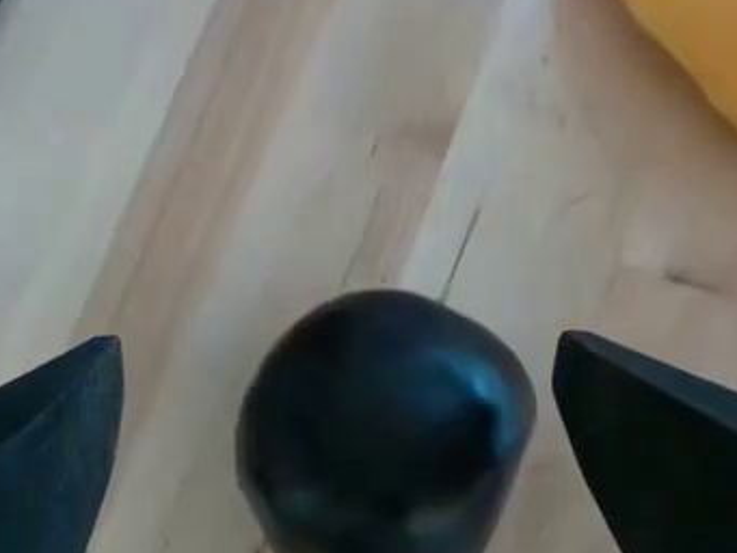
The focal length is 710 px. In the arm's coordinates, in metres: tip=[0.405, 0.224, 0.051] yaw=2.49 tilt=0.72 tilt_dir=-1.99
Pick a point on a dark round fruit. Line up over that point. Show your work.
Dark round fruit: at (385, 441)
Going straight down, the gripper lands at: (362, 381)
Offset right in the picture ≈ 0.003 m
Offset up in the picture ≈ -0.010 m
Picture right, in the arm's axes = (cos(yaw), sin(yaw)) = (cos(2.49), sin(2.49)) = (-0.795, 0.606)
Picture up, in the arm's axes = (-sin(yaw), cos(yaw)) = (-0.606, -0.795)
Move = offset right × picture right + offset up × picture up = 0.003 × (-0.795, 0.606) + (-0.010) × (-0.606, -0.795) = (0.004, 0.010) m
Target = tip + move = (0.405, 0.224) + (0.004, 0.010) = (0.409, 0.234) m
Length of the move = √(0.004² + 0.010²) = 0.011 m
Already lined up (within 0.02 m)? 0.011 < 0.02, so yes
